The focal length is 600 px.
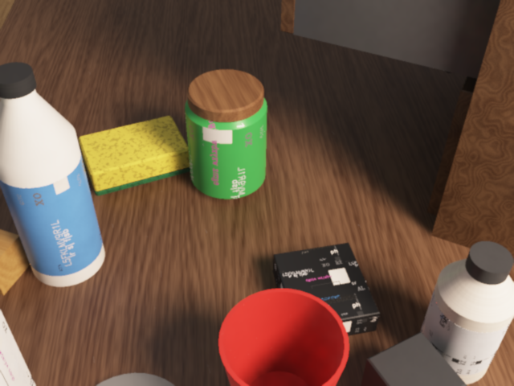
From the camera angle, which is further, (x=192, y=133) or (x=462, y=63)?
(x=192, y=133)

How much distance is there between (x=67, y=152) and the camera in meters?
0.477

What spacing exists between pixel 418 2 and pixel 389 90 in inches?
12.55

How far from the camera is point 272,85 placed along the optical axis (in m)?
0.809

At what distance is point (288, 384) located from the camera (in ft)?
1.583

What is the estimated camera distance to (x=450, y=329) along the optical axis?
0.451 m

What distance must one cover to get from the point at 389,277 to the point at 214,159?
20.5 cm

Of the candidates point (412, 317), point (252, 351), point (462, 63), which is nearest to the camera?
point (252, 351)

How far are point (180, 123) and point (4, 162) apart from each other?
307 mm

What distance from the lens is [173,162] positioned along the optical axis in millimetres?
659

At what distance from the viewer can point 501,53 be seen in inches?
18.24

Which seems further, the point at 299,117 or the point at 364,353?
the point at 299,117

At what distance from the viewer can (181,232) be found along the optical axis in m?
0.610

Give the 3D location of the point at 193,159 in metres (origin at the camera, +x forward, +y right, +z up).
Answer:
(0.626, -0.066, 0.035)

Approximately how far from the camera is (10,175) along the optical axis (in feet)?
1.535

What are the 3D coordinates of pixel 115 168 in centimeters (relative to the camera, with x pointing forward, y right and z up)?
(63.3, -14.9, 2.6)

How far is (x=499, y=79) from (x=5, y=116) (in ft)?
1.254
